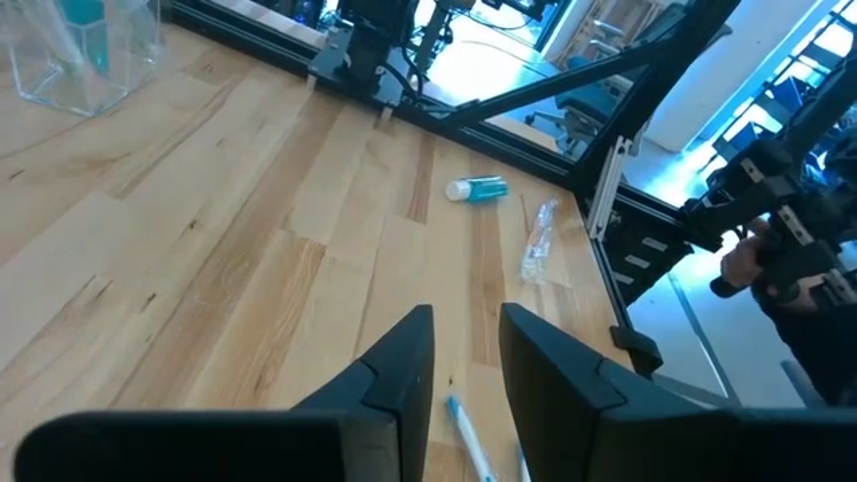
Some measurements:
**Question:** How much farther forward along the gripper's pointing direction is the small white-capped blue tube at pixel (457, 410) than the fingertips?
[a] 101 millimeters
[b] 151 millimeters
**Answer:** [b]

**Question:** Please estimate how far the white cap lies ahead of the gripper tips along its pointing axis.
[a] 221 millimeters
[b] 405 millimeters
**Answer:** [b]

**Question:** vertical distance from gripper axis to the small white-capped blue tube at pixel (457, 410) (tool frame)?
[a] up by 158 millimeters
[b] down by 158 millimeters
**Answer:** [b]

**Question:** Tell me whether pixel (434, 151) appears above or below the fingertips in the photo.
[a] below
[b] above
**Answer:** [b]

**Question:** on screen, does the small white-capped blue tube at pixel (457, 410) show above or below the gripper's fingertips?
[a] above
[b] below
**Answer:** [b]

